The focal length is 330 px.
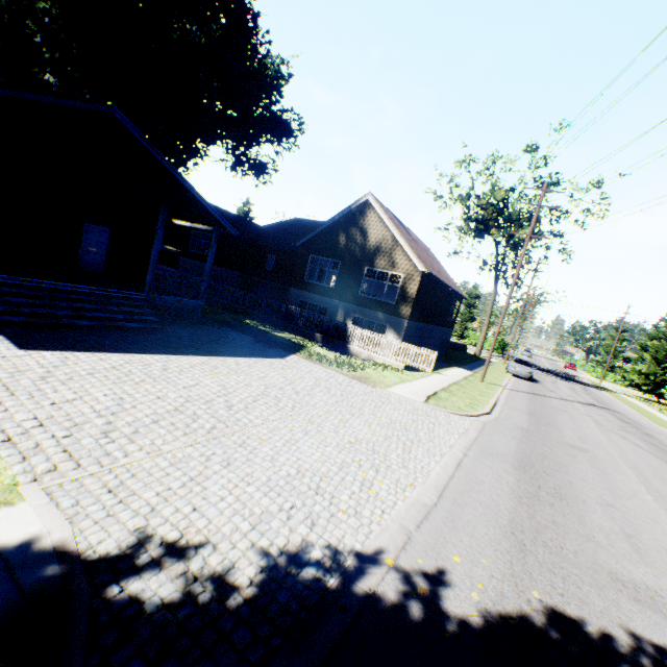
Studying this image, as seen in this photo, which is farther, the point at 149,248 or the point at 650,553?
the point at 149,248

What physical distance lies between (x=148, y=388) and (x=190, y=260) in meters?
29.6

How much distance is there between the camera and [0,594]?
2.62 metres

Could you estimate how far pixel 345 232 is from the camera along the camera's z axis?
969 inches

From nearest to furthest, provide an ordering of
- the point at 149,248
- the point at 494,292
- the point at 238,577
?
the point at 238,577 → the point at 149,248 → the point at 494,292

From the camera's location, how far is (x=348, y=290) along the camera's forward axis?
24.3 meters

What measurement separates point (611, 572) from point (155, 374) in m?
9.50

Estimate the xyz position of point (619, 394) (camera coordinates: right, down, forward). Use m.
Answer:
(33.59, 7.16, 39.16)

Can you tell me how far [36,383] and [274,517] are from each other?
17.5 feet

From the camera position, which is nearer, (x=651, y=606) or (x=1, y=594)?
(x=1, y=594)

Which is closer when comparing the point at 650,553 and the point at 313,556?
the point at 313,556

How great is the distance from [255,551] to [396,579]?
1.67m

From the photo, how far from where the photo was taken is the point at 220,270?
32812mm

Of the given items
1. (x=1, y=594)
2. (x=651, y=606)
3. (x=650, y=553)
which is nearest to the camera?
(x=1, y=594)

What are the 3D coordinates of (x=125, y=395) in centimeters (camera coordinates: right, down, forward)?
(-415, 124, 666)

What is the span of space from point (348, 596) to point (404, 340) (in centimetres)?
1995

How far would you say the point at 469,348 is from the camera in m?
51.5

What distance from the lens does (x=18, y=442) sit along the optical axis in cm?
452

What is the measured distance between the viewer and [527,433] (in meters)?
11.8

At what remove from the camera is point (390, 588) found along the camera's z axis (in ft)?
12.3

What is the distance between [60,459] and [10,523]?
129 cm

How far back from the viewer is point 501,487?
23.0 feet

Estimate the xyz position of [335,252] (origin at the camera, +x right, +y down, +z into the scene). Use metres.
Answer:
(0.12, -6.06, 25.03)
